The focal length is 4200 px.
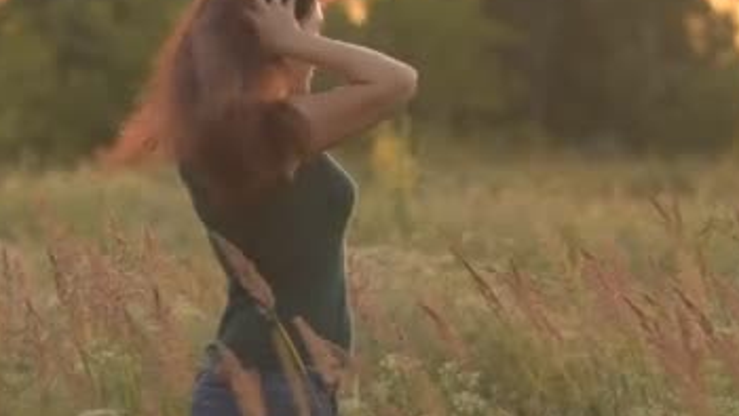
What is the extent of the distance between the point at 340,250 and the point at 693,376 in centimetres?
89

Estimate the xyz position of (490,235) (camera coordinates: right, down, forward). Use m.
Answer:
(0.76, 0.17, 26.12)

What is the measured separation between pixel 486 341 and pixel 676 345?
614 centimetres

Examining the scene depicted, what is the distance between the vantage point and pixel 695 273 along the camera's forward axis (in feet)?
34.2

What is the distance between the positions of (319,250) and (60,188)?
2667cm

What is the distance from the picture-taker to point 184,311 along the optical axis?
1506 cm

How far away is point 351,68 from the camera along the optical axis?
9.29 m

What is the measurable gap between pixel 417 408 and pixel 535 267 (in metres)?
9.27

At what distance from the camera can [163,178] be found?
4641cm

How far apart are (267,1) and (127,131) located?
747 millimetres

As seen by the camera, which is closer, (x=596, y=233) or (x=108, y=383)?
(x=108, y=383)

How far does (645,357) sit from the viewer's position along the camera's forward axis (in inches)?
464

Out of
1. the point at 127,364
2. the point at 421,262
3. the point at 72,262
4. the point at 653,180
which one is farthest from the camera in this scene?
the point at 653,180

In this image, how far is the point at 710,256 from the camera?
22353 mm

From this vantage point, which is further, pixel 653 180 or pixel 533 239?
pixel 653 180

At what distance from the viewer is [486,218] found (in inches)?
1216

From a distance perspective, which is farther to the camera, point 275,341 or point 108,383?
point 108,383

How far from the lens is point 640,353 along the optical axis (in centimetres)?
1194

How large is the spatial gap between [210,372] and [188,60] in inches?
27.5

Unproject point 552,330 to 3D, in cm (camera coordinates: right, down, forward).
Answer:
(45, 30, 1035)

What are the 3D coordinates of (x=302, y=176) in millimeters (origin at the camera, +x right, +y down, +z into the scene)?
(-147, -70, 9284)

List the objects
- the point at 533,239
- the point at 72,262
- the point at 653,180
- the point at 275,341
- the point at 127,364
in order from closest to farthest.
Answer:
the point at 275,341, the point at 72,262, the point at 127,364, the point at 533,239, the point at 653,180

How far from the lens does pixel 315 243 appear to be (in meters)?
9.32
